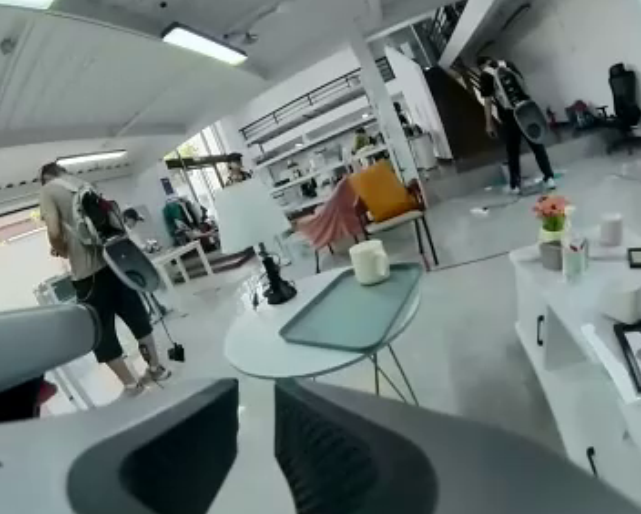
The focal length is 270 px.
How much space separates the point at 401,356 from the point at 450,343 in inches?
9.84

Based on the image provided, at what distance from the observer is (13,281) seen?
8.825ft

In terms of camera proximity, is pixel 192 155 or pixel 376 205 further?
pixel 192 155

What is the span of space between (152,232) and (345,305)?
483.6 centimetres

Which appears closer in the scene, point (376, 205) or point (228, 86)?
point (376, 205)

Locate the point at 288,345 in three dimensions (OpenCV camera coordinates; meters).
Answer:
(-0.061, 0.183, 0.557)

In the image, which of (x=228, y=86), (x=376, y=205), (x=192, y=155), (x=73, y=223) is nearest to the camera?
(x=73, y=223)

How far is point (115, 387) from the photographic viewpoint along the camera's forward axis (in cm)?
169.8

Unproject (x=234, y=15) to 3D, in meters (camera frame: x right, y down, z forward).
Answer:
(-0.757, -2.510, 2.182)

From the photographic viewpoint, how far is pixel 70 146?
9.097 ft

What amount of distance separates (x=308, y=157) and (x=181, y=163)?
2.289m

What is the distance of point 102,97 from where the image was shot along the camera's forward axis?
230.1 centimetres

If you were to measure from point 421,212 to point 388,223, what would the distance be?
277mm

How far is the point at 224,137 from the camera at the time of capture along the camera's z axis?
14.439ft

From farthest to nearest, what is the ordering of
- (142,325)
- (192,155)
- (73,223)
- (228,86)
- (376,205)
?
(192,155) > (228,86) > (376,205) > (142,325) > (73,223)

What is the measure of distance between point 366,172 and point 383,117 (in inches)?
67.62

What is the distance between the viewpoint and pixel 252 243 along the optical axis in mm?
681

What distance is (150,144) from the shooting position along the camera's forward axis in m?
4.047

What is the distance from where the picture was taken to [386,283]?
0.692 metres

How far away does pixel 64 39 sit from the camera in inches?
48.39

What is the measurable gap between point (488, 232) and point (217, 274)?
3947mm

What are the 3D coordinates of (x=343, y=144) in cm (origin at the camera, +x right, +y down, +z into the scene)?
(36.0, -156.4, 378.0)

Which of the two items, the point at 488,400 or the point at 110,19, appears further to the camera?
the point at 110,19
